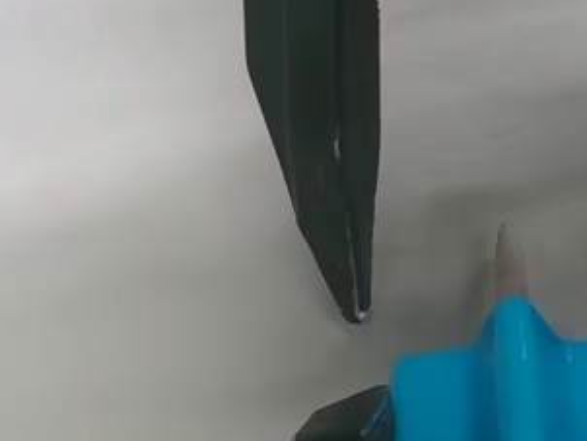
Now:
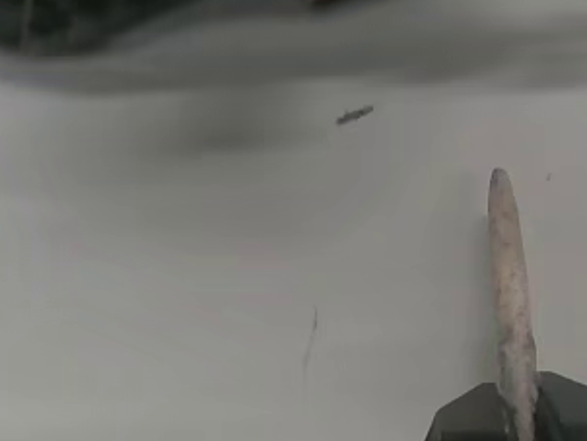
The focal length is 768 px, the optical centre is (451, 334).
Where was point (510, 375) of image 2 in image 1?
moved
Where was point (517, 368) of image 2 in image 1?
moved
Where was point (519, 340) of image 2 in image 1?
moved
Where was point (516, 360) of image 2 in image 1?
moved
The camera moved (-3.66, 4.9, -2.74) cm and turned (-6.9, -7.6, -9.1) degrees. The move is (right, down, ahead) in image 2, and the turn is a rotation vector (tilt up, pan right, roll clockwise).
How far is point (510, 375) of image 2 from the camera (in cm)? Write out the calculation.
Match in image 1: it moved, so can't triangulate
Depth ≈ 9.3 cm
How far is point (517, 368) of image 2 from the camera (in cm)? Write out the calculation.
Match in image 1: it moved, so can't triangulate
Depth ≈ 9.4 cm
